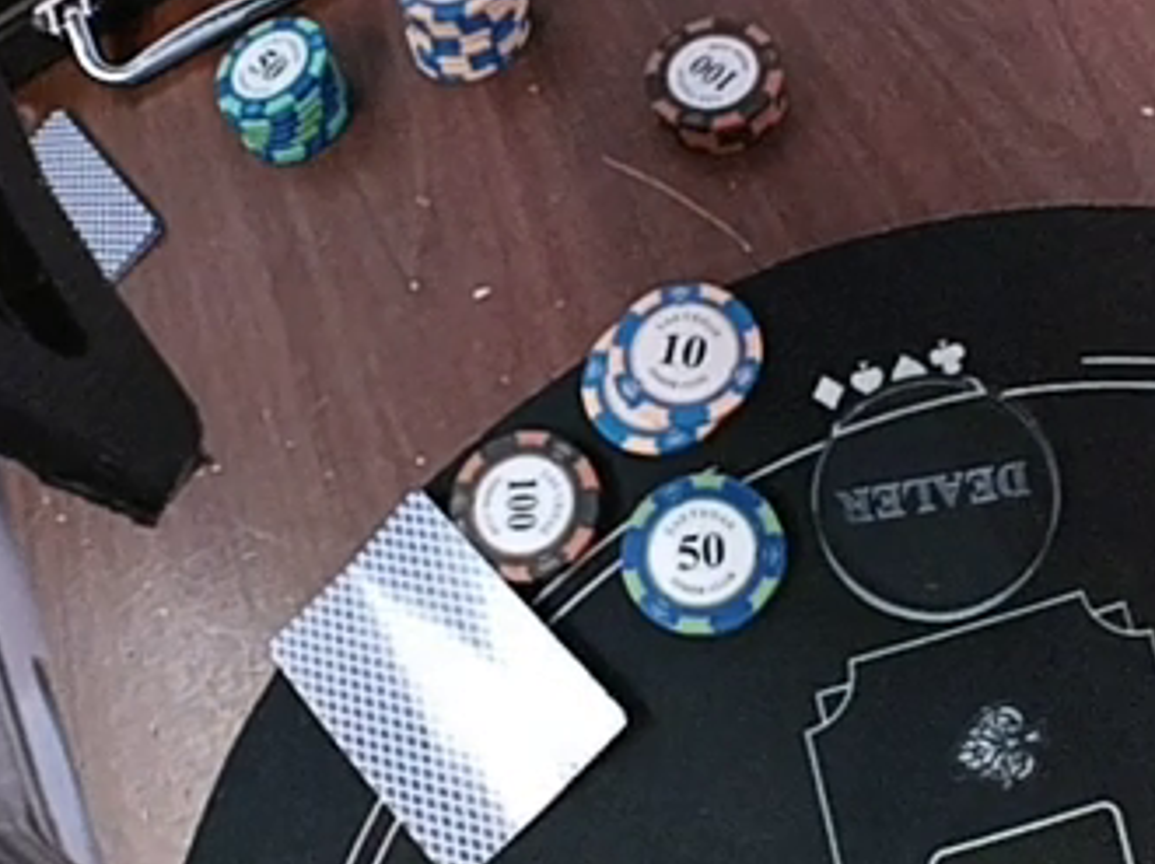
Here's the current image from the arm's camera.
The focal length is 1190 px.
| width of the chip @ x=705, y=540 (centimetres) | 4 |
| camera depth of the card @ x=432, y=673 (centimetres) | 29 |
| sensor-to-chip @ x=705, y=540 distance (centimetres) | 29 |
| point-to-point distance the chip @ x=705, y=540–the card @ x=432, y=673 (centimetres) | 8 |
